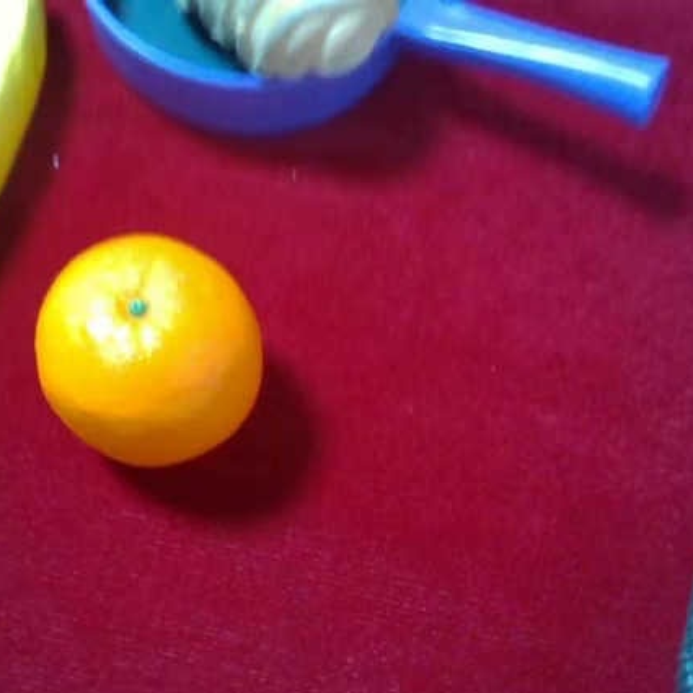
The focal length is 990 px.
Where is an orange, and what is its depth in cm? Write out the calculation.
Position in the image: (149, 346)
Edge pixels: (65, 267), (233, 435)
Size in the image = √((233 - 65)² + (435 - 267)²) = 238 px
Physical size ≈ 7.8 cm
Depth = focal length × physical size / size in the image = 990 × 7.8 / 238 = 32.4 cm
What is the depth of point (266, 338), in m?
0.382
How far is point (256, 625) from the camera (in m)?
0.350
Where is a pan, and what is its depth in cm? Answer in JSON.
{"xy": [219, 90], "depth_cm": 37.7}
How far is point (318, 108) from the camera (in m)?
0.396
